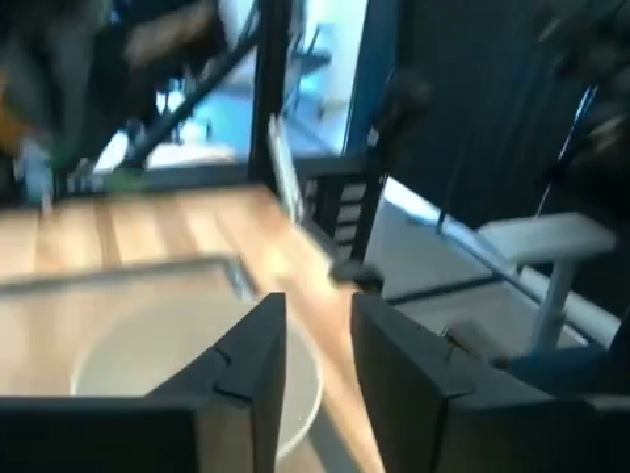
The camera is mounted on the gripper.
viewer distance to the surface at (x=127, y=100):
240 millimeters
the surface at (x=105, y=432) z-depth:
34 millimeters
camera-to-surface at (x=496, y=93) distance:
1998 millimeters
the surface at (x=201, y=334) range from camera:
314 millimeters
